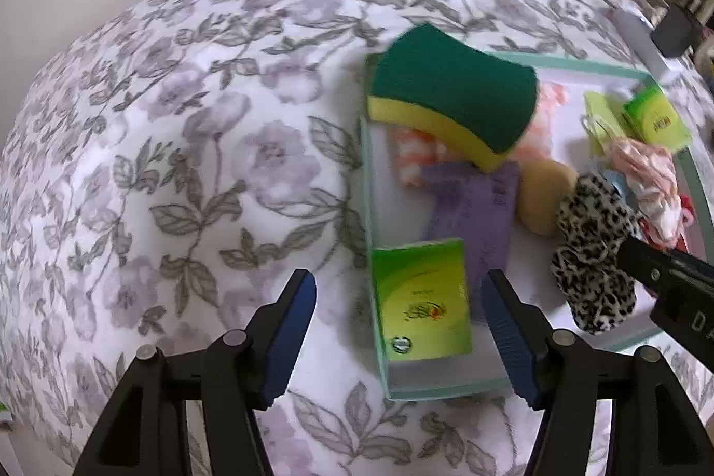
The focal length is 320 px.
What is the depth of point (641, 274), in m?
0.115
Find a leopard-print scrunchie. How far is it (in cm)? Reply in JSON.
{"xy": [594, 220], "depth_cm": 15.1}
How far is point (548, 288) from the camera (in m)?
0.188
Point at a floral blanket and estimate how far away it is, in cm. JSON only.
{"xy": [179, 163], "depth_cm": 22.3}
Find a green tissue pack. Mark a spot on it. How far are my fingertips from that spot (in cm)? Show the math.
Where the fingertips would meet: pixel (395, 276), depth ≈ 13.1 cm
Green tissue pack: pixel (419, 281), depth ≈ 15.4 cm
Forward = object depth - fingertip depth = 15.4 - 13.1 = 2.3 cm
Right of the fingertips ≈ 1.2 cm
Down from the fingertips ≈ 0.9 cm
Distance = sqrt(forward^2 + right^2 + down^2) = sqrt(2.3^2 + 1.2^2 + 0.9^2) = 2.7 cm
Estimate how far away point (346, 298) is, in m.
0.188
